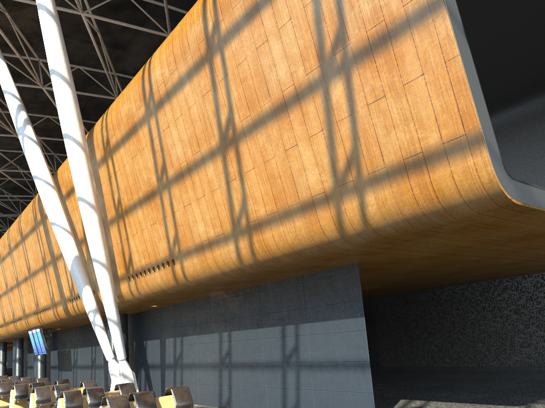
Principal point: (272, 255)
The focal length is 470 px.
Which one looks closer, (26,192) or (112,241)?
(112,241)

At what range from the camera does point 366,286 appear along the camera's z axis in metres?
14.3

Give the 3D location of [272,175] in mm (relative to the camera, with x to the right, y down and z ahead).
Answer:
(4, -1345, 7894)

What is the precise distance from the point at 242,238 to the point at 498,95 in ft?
36.1

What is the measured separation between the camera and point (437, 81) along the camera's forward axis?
18.0ft

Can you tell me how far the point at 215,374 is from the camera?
12.9m

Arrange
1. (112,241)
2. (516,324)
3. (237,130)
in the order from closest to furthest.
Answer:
(237,130), (112,241), (516,324)

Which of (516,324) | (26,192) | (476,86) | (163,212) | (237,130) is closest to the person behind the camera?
(476,86)

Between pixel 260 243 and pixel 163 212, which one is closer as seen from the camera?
pixel 260 243

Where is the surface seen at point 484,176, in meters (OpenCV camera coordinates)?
(2.40, -0.89, 5.32)

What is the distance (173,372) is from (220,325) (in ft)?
10.5

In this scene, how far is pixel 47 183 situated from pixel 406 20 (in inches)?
517

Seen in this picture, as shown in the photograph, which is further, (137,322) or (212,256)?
(137,322)

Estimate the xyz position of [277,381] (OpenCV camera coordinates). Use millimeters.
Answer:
(117, 2917, 10816)

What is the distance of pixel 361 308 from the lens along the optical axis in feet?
29.4

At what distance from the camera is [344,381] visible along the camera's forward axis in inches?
363

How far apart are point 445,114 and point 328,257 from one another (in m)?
3.35

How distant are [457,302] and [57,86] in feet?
52.0

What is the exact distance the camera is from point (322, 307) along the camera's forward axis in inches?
385

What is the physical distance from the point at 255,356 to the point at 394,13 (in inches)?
322

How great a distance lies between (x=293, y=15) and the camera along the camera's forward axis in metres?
6.88

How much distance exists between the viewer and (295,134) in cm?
733

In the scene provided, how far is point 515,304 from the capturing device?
17.0m
